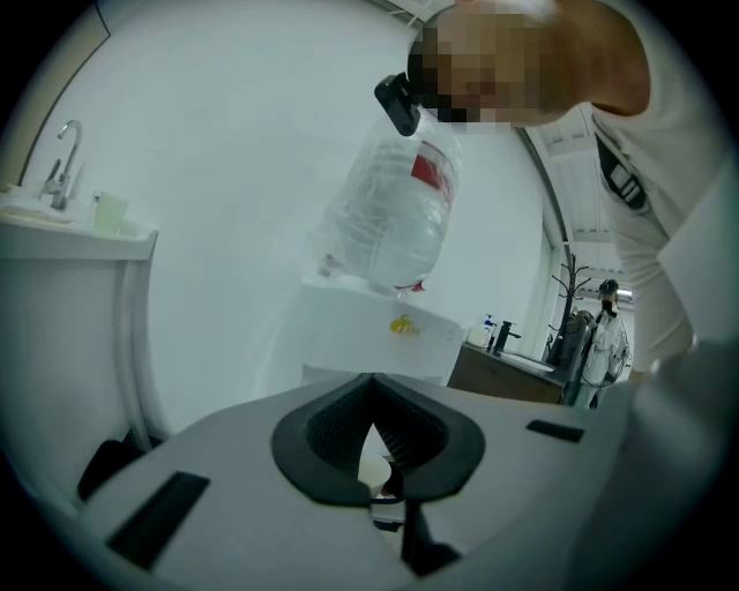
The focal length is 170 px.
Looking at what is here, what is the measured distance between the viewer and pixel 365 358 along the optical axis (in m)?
0.227

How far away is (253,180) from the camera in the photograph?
0.356 m

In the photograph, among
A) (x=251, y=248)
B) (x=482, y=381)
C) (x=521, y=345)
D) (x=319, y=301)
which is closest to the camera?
(x=319, y=301)

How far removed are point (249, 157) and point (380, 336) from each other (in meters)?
0.550

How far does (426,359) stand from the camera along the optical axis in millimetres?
267

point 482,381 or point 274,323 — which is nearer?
point 274,323

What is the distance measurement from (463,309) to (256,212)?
81.3cm

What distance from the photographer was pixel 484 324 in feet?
2.535

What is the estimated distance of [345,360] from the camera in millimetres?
219

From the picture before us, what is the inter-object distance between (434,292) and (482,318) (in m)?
0.372

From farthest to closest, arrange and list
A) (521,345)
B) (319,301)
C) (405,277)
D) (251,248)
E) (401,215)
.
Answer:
(521,345)
(251,248)
(405,277)
(401,215)
(319,301)

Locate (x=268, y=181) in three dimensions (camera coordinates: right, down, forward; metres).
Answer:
(-0.266, -0.294, 0.372)

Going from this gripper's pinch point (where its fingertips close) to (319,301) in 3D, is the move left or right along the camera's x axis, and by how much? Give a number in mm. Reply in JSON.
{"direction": "left", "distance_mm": 68}

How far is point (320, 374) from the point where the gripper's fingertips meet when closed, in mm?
136

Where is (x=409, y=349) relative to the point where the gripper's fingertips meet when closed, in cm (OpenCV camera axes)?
(5.1, 3.0, 14.1)

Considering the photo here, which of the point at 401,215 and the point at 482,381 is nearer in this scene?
the point at 401,215

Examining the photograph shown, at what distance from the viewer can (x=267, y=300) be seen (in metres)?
0.406

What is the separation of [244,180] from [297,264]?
0.896ft

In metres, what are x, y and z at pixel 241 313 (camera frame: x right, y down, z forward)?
(-0.327, 0.050, 0.385)

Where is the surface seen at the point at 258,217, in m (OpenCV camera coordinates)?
(-0.286, -0.195, 0.380)

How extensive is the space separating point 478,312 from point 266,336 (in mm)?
859

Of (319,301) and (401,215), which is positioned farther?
(401,215)

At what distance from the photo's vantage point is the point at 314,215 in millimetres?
424

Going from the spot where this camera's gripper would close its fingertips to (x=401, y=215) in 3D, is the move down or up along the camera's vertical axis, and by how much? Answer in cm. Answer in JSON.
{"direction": "up", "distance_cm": 17.7}

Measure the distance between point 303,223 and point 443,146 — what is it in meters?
0.364

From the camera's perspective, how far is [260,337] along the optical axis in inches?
16.07

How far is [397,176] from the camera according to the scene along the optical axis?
25.2 centimetres
